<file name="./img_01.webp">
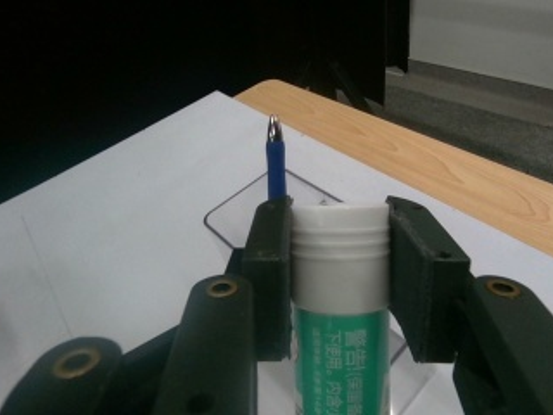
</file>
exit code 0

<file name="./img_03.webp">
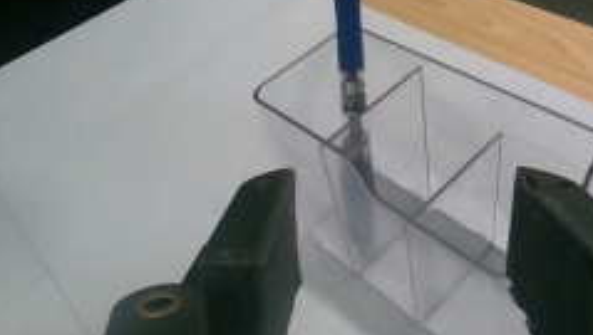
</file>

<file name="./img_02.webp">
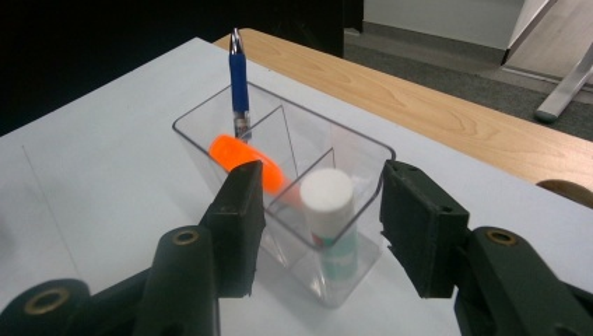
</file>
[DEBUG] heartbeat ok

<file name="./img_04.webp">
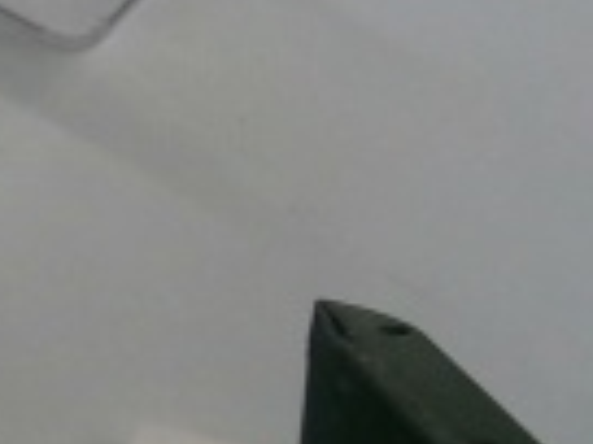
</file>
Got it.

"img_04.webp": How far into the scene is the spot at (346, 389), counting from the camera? approximately 93 mm
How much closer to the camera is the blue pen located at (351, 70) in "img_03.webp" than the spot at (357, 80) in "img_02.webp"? 160 mm
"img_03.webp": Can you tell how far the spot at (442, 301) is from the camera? approximately 203 mm
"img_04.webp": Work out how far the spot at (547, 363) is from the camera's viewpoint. approximately 196 mm
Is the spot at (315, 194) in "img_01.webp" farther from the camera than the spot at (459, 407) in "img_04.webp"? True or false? true
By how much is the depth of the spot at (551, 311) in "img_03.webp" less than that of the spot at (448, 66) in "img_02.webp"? 1336 mm
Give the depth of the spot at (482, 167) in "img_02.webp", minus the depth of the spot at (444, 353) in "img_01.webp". 180 mm
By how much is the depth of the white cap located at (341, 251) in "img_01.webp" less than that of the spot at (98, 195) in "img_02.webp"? 210 mm
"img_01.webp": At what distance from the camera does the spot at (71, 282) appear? approximately 345 mm
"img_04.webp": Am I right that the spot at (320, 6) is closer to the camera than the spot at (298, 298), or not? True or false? false
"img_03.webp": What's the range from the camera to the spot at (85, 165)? approximately 375 mm
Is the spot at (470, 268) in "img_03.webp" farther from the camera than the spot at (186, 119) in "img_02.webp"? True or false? false
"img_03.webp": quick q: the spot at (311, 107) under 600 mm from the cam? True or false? true
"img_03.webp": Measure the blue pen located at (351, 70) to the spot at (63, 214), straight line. approximately 211 mm
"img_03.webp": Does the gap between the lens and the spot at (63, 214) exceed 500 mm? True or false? false
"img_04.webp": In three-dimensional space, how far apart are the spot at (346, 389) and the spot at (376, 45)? approximately 152 mm
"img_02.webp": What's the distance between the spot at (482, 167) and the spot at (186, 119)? approximately 238 mm
